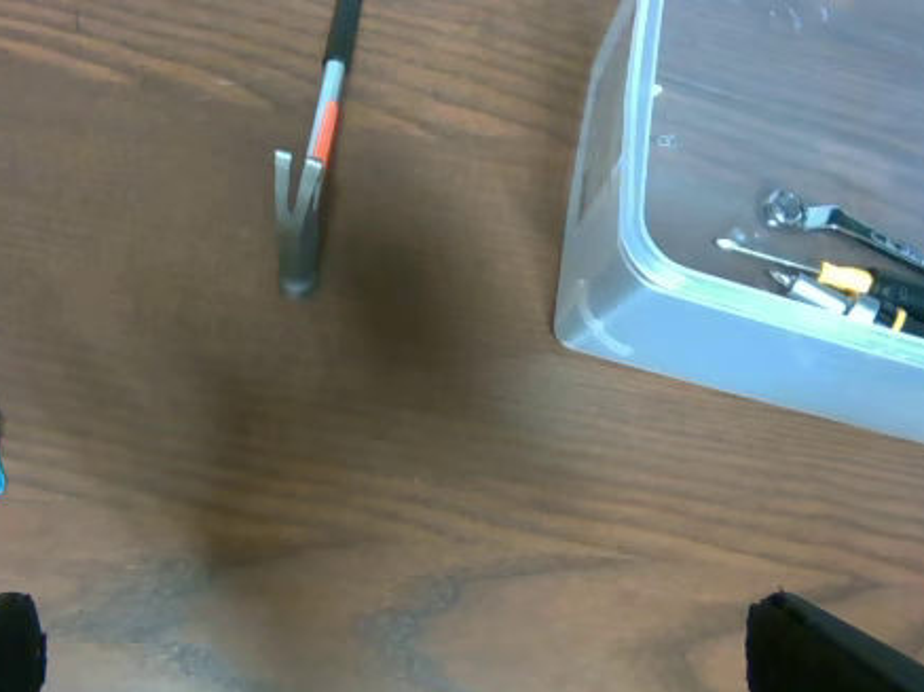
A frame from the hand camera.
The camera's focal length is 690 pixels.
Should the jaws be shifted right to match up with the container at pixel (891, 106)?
yes

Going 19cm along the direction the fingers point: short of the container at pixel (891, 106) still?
yes

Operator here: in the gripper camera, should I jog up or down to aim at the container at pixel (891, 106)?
Go up.

